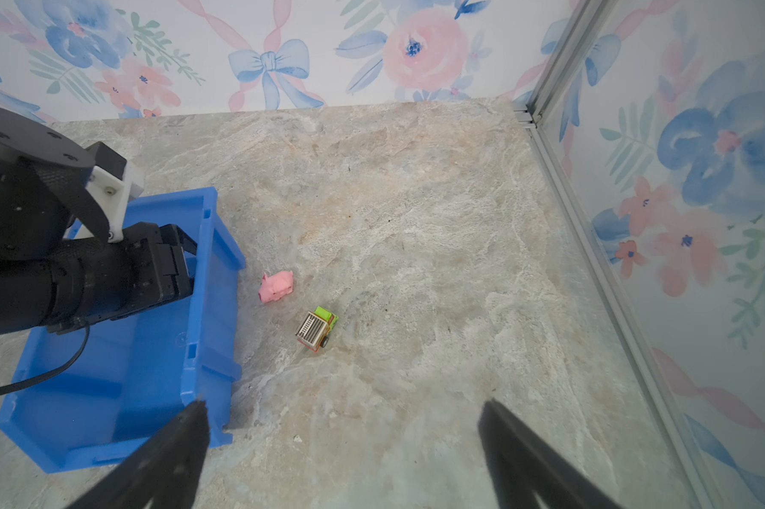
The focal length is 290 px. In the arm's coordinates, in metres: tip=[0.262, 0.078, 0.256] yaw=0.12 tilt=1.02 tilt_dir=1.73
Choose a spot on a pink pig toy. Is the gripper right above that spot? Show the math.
Pink pig toy: pixel (276, 286)
Going straight down, the gripper lands at: (356, 432)
Offset right in the image ≈ -0.095 m
Offset up in the image ≈ 0.147 m
Image right, in the arm's axes = (cos(yaw), sin(yaw)) = (cos(0.12), sin(0.12)) = (0.993, 0.120)
Image up, in the arm's axes = (-sin(yaw), cos(yaw)) = (-0.120, 0.993)
Move = offset right · image right + offset up · image up = -0.095 · (0.993, 0.120) + 0.147 · (-0.120, 0.993) = (-0.112, 0.135) m
New position = tip + move = (0.262, 0.078) + (-0.112, 0.135) = (0.150, 0.213) m
Distance to move = √((-0.112)² + 0.135²) = 0.175 m
Lined up (within 0.02 m)? 0.175 ≥ 0.02, so no
